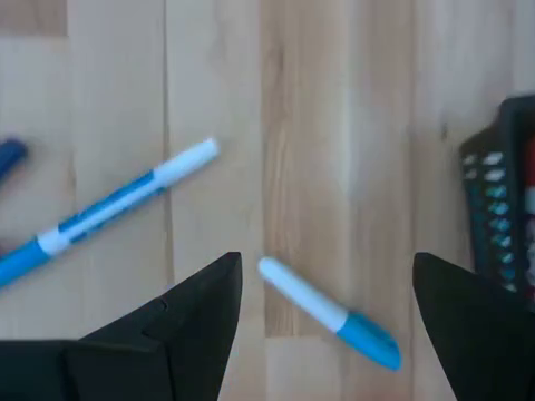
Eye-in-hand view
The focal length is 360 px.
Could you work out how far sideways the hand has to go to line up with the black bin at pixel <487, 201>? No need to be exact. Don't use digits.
Right three inches

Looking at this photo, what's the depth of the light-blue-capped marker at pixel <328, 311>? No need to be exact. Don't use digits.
Seven inches

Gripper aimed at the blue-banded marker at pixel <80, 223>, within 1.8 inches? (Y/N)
N

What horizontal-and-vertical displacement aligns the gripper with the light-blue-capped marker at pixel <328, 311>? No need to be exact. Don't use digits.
Right zero inches, then down two inches

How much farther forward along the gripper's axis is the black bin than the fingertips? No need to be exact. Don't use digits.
Two inches

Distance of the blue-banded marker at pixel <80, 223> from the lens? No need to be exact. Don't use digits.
Six inches

